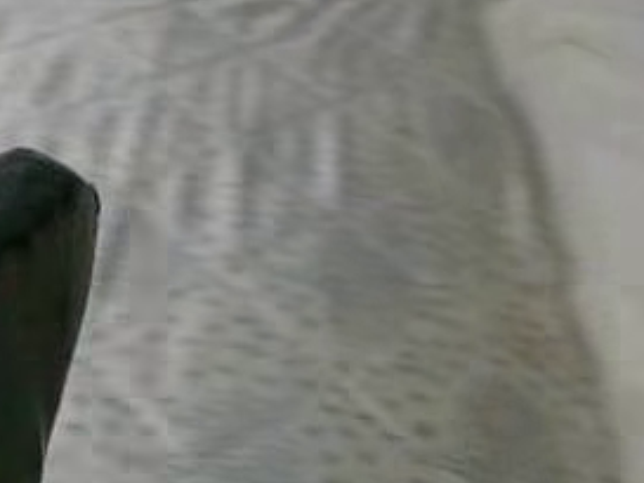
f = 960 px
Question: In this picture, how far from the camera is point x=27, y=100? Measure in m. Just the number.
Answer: 0.706

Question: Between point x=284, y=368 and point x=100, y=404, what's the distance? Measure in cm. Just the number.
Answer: 10.4

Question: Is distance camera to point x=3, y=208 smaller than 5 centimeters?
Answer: No

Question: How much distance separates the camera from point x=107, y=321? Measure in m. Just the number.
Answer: 0.565

